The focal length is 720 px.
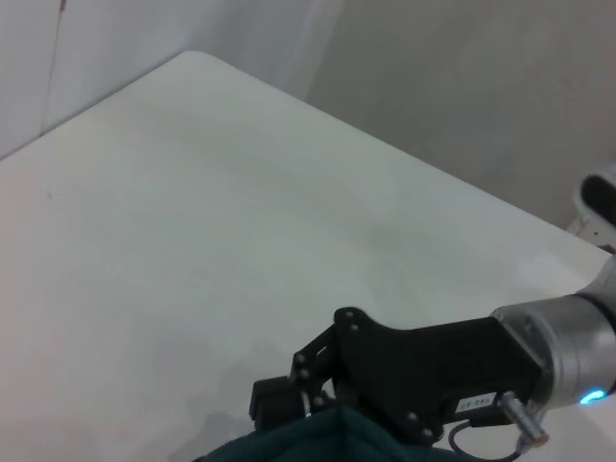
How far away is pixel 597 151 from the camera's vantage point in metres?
1.537

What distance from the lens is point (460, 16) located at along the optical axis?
1443mm

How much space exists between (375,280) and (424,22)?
1.000 m

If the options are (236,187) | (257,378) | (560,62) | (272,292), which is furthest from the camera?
(560,62)

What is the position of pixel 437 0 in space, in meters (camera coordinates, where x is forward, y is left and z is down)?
(1.435, -0.250, -0.446)

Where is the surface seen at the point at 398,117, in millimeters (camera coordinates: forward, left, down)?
(1580, -194, -245)

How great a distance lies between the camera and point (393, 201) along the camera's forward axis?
69.3 cm

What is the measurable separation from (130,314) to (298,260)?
15.6cm

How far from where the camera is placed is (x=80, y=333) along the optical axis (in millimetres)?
430

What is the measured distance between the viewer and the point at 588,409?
0.561 metres

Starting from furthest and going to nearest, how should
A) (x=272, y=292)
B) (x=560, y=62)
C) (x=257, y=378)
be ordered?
(x=560, y=62)
(x=272, y=292)
(x=257, y=378)

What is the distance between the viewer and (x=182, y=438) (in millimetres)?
401

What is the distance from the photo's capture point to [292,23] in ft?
3.736

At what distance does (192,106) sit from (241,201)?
13.7cm

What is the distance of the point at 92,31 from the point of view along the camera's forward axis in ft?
1.787

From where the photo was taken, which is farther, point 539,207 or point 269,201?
point 539,207

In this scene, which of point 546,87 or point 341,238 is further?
point 546,87

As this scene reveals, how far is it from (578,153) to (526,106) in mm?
153

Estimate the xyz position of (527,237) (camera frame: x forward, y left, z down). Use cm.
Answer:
(73.5, -21.7, 0.7)

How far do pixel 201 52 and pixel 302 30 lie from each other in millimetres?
492

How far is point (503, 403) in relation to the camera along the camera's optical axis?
37.0cm

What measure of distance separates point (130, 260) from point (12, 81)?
0.140 m

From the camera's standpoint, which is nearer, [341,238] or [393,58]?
[341,238]
